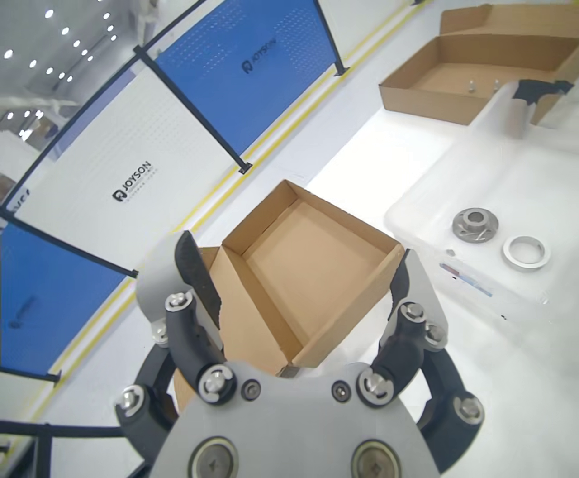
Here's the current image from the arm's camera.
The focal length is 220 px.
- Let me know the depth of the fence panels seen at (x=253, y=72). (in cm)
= 177.7
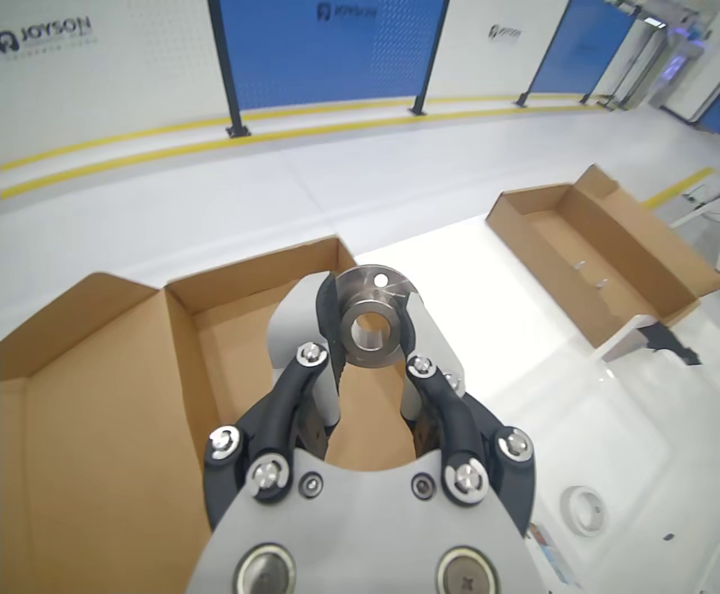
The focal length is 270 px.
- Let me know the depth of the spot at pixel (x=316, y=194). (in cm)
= 153.9
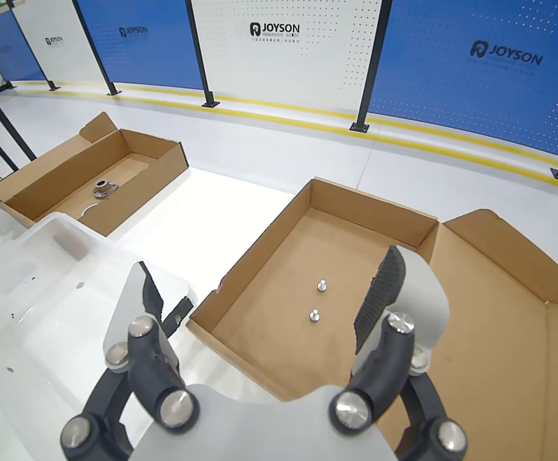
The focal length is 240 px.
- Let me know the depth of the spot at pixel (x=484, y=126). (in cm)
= 161.1
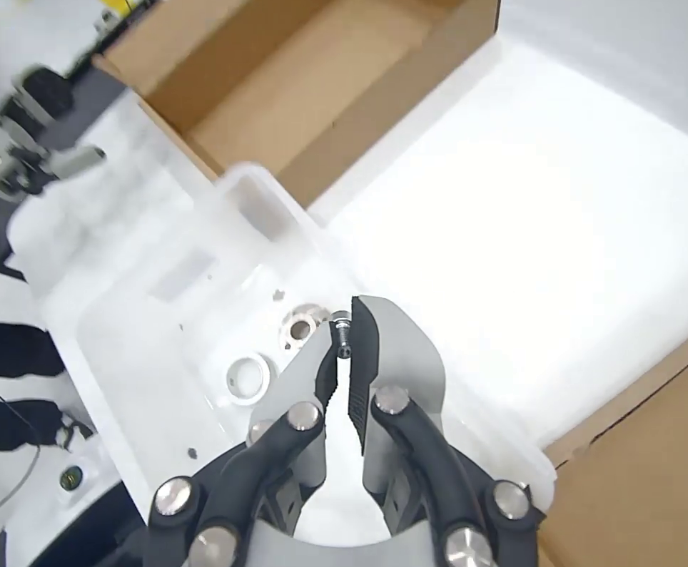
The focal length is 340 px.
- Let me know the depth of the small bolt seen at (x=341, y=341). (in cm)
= 11.8
